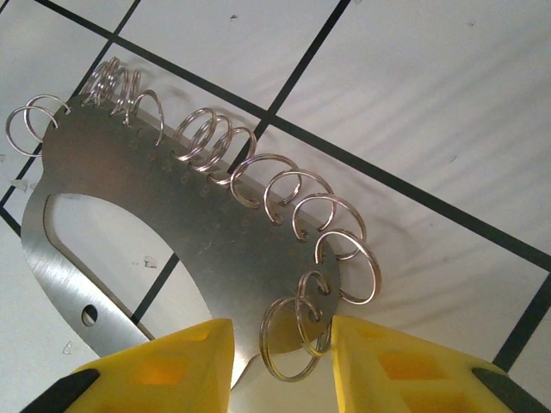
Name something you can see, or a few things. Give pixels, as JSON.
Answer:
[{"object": "keyring", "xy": [160, 118]}]

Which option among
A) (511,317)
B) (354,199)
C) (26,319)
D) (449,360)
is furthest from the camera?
(26,319)

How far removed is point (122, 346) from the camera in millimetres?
124

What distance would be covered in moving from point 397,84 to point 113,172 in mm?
116

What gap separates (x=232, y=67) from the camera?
0.14 meters

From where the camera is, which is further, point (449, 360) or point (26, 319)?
point (26, 319)

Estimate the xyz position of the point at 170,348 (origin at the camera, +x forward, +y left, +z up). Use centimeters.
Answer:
(7.3, 2.2, -3.0)

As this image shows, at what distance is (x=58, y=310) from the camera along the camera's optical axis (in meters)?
0.14

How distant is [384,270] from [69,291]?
0.404 feet

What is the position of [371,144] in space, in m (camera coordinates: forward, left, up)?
(0.112, -0.032, 0.022)

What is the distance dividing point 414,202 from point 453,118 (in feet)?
0.10

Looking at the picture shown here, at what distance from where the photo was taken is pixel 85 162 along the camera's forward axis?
15.0 cm

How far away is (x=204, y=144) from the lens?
0.435ft

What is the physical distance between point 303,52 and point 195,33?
0.05m

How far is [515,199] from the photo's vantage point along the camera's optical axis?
0.10 meters

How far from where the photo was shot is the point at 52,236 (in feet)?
0.48

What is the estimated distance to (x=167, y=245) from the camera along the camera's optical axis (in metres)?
0.13

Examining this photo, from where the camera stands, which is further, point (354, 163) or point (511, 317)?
point (354, 163)
